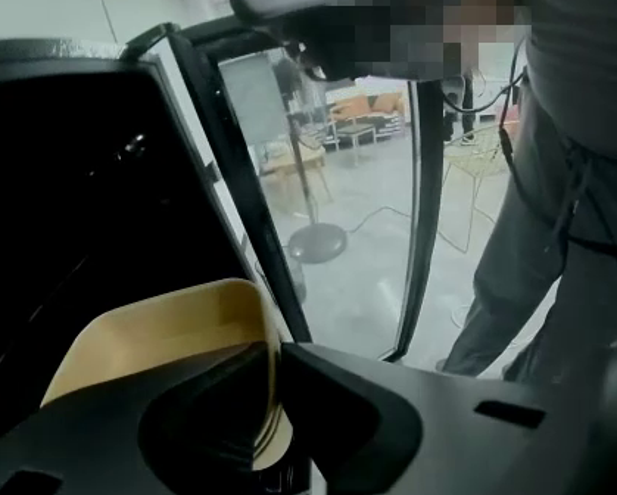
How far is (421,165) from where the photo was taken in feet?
1.202

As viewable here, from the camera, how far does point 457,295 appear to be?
978 millimetres

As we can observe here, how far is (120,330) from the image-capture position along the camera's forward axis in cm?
13.7

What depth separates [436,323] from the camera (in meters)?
0.902

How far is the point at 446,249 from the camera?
1215mm

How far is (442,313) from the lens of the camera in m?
0.932
